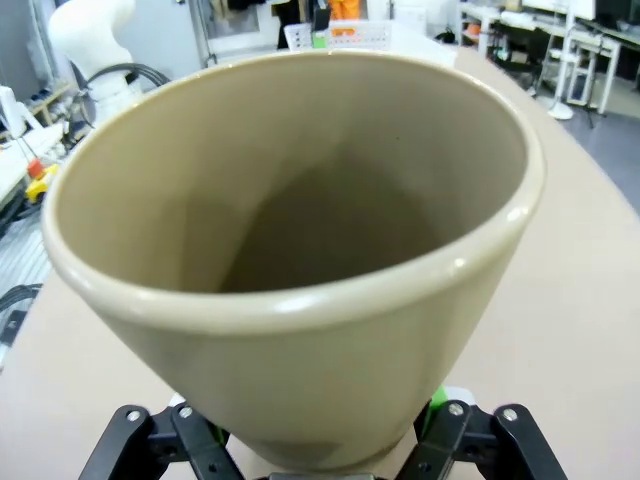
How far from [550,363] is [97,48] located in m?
0.79

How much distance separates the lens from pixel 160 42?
10.866 feet

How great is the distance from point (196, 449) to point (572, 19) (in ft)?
10.00

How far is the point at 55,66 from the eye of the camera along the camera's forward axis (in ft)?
8.14

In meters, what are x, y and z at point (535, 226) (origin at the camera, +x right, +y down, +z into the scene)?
(0.183, -0.022, 0.274)

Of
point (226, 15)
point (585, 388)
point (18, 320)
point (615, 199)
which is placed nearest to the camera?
point (585, 388)

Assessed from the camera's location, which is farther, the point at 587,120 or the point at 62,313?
the point at 587,120

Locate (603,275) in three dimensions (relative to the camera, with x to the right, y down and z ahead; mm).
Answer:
(226, 18, 229)

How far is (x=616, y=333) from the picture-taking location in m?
0.19

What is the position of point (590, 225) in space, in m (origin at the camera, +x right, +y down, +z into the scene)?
(0.245, -0.025, 0.268)

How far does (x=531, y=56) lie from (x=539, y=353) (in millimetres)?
2903

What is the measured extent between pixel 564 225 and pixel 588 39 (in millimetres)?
3020

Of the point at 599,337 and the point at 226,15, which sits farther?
the point at 226,15

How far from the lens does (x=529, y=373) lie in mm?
188

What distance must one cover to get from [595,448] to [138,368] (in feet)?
0.96

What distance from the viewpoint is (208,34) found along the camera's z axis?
135.33 inches

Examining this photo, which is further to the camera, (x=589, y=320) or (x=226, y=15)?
(x=226, y=15)

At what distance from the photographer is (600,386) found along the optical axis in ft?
0.56

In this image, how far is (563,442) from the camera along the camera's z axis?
15.4 centimetres

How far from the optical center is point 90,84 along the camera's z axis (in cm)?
54.6

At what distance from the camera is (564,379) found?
180 millimetres

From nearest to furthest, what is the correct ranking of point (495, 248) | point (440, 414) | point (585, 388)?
point (495, 248)
point (440, 414)
point (585, 388)
